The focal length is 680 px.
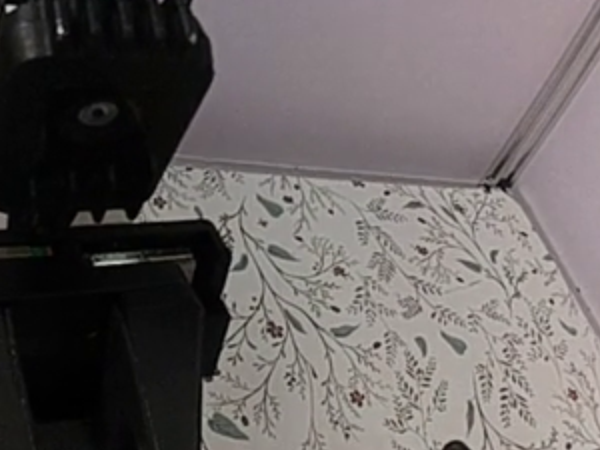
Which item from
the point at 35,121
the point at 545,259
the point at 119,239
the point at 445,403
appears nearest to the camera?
the point at 35,121

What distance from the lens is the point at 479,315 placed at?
0.679 m

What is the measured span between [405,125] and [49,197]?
0.711 metres

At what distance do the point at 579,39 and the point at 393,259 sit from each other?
36.5 cm

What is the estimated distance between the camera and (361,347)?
597 millimetres

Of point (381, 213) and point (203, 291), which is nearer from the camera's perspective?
point (203, 291)

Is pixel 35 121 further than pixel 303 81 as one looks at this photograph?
No

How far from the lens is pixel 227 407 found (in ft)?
1.662

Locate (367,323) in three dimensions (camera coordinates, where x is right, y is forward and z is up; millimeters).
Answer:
(61, 618, -90)

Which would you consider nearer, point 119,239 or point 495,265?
point 119,239

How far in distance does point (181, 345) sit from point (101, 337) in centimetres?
2.2

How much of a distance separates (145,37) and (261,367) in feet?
1.535

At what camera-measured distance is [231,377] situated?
52.7 cm

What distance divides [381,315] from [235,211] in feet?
0.560

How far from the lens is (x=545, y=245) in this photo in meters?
0.821

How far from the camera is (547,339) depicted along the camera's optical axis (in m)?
0.689

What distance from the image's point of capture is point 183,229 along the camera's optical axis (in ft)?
0.592

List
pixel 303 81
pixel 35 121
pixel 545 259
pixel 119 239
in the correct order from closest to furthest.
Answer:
1. pixel 35 121
2. pixel 119 239
3. pixel 303 81
4. pixel 545 259

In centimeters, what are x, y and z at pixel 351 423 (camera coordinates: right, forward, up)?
(4.2, 53.8, -16.1)

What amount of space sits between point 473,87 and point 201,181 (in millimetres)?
349

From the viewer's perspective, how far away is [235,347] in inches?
21.57

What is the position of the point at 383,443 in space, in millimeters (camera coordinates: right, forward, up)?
(68, 534, -177)

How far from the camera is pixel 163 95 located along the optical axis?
4.24 inches
